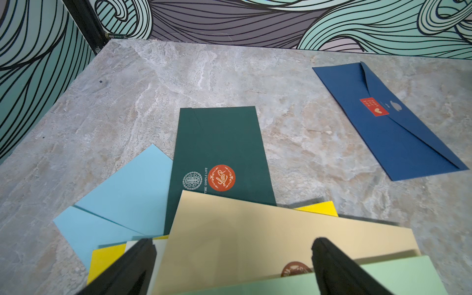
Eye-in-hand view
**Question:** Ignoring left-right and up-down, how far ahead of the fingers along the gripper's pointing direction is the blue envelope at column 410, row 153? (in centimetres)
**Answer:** 12.6 cm

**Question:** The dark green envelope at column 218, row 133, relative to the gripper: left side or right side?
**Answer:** Left

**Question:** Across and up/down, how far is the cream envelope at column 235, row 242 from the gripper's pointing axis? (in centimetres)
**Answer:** Right 0.2 cm, then down 5.1 cm

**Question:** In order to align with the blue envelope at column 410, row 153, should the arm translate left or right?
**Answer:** Right

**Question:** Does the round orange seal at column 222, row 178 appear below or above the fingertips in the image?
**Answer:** Above

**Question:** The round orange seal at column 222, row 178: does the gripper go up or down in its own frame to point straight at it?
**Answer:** Down

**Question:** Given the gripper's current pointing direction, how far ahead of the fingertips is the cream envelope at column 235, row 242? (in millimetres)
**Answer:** 37 mm

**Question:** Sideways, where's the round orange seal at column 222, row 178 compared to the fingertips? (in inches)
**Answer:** Left 0.5 in

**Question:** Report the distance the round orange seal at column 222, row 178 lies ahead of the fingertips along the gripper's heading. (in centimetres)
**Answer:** 8.8 cm

